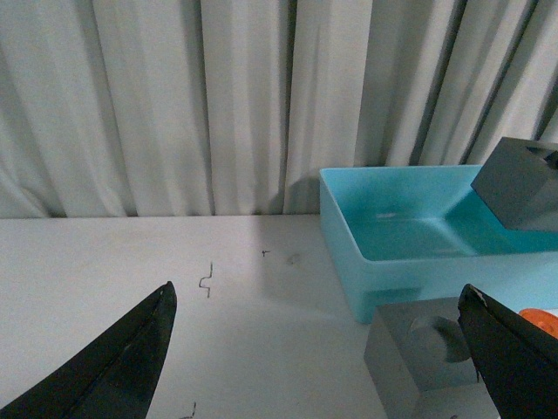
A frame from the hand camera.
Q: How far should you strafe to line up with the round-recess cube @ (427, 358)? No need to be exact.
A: Right by 11 centimetres
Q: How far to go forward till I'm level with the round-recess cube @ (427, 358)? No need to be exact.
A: 11 centimetres
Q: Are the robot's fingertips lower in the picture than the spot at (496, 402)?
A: No
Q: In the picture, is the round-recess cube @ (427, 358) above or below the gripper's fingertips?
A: Below
